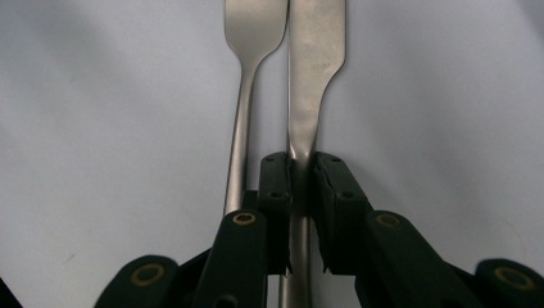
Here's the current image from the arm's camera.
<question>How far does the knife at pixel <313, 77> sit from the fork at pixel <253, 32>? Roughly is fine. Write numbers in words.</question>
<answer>three centimetres</answer>
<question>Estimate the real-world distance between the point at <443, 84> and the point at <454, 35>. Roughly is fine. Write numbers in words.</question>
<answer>two centimetres</answer>
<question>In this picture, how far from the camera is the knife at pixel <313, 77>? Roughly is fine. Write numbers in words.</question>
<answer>nine centimetres</answer>
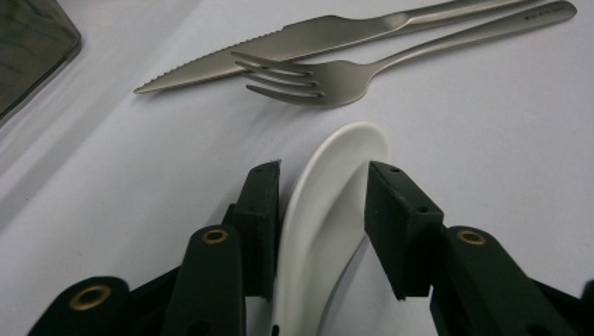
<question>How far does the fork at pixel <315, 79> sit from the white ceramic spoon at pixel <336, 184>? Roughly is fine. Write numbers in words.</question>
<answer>six centimetres</answer>
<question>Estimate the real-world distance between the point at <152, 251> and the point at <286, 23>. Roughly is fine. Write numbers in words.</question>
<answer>twelve centimetres</answer>
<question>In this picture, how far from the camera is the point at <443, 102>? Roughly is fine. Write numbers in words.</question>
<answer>fourteen centimetres</answer>
